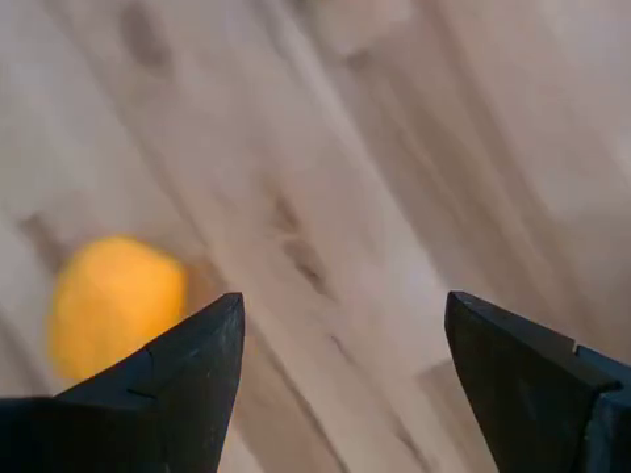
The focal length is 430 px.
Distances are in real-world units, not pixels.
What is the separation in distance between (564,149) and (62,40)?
0.765 ft

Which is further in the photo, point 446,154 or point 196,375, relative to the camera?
point 446,154

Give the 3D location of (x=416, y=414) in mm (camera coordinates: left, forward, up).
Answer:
(-49, 209, -88)

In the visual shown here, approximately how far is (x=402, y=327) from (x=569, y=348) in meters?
0.130

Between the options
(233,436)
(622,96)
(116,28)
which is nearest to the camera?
(622,96)

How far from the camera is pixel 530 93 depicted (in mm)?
176

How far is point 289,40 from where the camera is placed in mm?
186

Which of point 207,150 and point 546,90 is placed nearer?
point 546,90

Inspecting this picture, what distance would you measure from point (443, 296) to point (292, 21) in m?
0.140

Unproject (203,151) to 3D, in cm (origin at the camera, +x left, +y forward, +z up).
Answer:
(5.3, 20.1, 4.0)

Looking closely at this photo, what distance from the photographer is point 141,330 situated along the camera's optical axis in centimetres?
17.4

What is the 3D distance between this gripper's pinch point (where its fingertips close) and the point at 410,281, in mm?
95

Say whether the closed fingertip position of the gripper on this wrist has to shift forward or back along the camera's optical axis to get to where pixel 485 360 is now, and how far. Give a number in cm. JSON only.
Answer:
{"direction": "back", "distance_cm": 2.3}

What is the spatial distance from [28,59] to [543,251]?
0.258 meters

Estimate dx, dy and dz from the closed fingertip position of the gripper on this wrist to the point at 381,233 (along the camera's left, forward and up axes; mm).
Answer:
(-20, 86, 20)

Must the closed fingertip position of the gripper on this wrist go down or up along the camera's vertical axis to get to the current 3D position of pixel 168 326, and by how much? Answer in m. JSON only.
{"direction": "down", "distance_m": 0.021}

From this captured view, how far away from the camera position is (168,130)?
201 mm

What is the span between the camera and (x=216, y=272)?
0.692 feet

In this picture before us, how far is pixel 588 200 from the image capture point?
7.07 inches

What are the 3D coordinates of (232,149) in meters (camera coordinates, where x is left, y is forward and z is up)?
(0.039, 0.199, 0.041)

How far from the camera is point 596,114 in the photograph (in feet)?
0.568

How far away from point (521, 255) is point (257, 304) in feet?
0.408

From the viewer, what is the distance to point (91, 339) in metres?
0.169

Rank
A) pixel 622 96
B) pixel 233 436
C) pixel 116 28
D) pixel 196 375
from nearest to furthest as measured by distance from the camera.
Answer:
pixel 196 375 < pixel 622 96 < pixel 116 28 < pixel 233 436

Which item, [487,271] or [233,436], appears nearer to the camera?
[487,271]

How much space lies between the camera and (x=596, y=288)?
0.186 meters

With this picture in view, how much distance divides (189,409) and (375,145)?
146 millimetres
